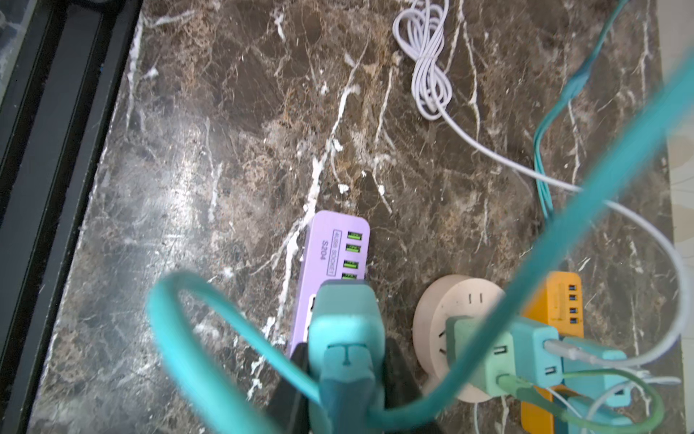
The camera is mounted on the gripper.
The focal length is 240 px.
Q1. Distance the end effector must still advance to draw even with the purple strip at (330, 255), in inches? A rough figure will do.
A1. 4

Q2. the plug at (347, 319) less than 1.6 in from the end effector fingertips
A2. yep

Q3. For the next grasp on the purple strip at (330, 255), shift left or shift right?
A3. left

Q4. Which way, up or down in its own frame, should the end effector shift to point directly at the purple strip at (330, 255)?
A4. down

